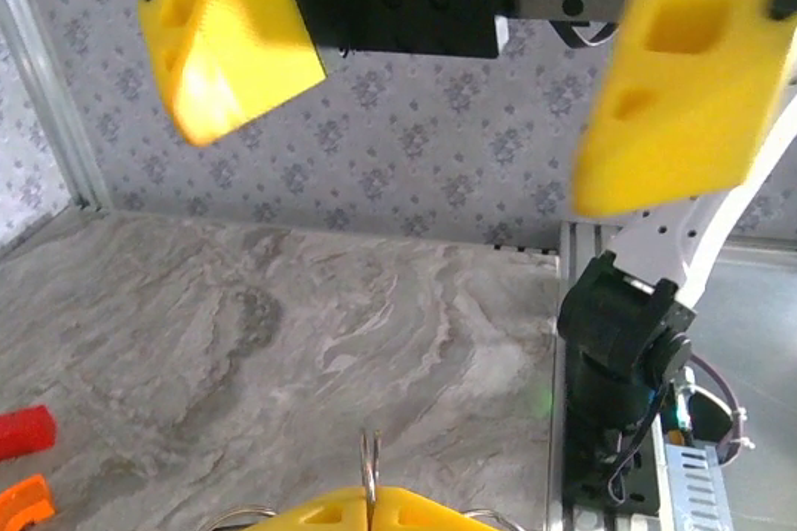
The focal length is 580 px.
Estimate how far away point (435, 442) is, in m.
0.50
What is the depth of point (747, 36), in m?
0.09
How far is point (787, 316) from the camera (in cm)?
58.8
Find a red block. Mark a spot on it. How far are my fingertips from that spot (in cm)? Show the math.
Where the fingertips would meet: at (367, 524), depth ≈ 9.3 cm
Red block: at (12, 432), depth ≈ 50.1 cm
Ahead = object depth − fingertip depth = 50.1 − 9.3 = 40.8 cm
Right of the fingertips ≈ -30.2 cm
Down from the fingertips ≈ 7.6 cm
Straight-line distance = √(ahead² + right² + down²) = √(40.8² + (-30.2)² + 7.6²) = 51.3 cm
